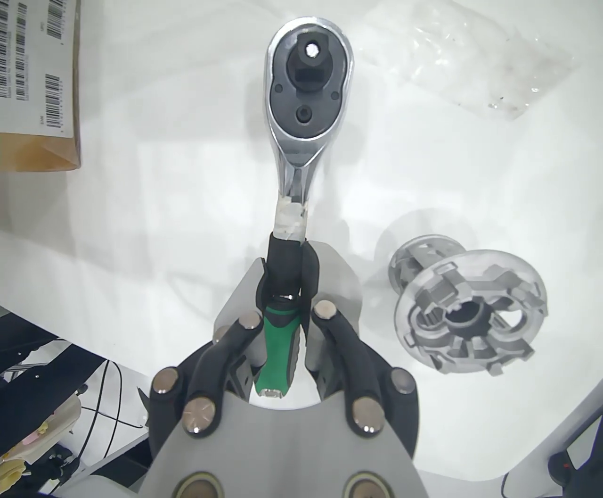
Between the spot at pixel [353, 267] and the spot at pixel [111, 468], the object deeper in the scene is the spot at pixel [111, 468].
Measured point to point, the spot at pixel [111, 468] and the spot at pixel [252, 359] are 24.1 inches apart.
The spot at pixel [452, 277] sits 3.5 inches from the camera.
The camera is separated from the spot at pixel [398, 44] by 4.1 inches.
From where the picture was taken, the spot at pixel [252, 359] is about 3.3 inches away.
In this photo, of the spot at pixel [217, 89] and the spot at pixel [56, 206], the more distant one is the spot at pixel [56, 206].
